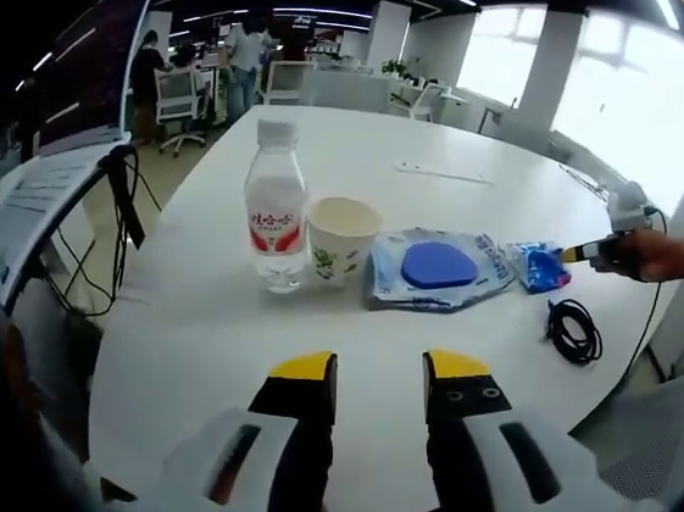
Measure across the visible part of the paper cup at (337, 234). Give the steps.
Real span ≈ 8.9 cm
Edges: (319, 277), (352, 200)
Apparent span = sqrt((352 - 319)^2 + (277 - 200)^2) = 84 px
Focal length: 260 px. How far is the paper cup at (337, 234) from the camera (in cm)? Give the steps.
Depth = focal length * real span / apparent span = 260 * 8.9 / 84 = 27.5 cm
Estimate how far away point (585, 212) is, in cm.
73.4
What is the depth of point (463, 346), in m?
0.25
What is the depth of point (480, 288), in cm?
31.4
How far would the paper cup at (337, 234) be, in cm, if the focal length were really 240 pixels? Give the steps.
Depth = focal length * real span / apparent span = 240 * 8.9 / 84 = 25.4 cm
